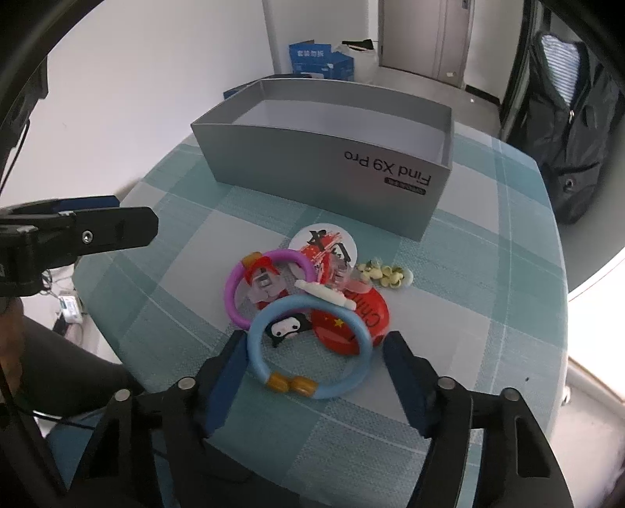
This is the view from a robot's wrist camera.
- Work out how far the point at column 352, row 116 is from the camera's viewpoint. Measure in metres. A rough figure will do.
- 0.18 metres
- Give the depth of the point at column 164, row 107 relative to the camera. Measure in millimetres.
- 627 millimetres
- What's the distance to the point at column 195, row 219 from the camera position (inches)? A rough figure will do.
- 7 inches
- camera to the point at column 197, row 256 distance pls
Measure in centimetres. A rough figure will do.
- 16 centimetres
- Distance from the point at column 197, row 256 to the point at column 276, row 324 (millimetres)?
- 89 millimetres
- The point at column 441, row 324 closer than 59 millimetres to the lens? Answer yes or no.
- no
